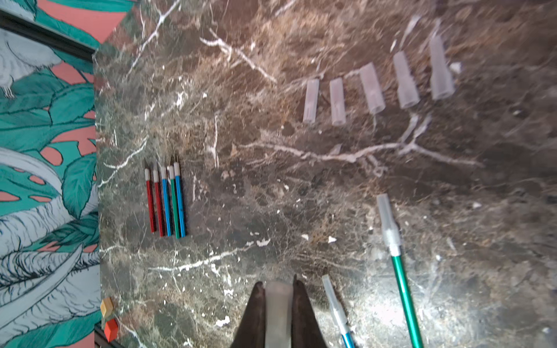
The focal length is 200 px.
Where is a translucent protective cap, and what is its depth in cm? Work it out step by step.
Location: (368, 75)
Edge pixels: (365, 65), (378, 112)
Size in pixels = √((378 - 365)² + (112 - 65)²) = 49 px
True size ≈ 4.2 cm
Depth = focal length × true size / size in pixels = 200 × 4.2 / 49 = 17.1 cm
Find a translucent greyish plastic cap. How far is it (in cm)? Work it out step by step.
Location: (409, 98)
Edge pixels: (395, 53), (411, 106)
Size in pixels = √((411 - 395)² + (106 - 53)²) = 55 px
True size ≈ 4.4 cm
Depth = focal length × true size / size in pixels = 200 × 4.4 / 55 = 16.0 cm
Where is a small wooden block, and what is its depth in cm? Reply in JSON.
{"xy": [107, 307], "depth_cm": 47.1}
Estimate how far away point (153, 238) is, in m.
0.380
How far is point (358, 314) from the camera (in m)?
0.183
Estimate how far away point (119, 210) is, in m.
0.462
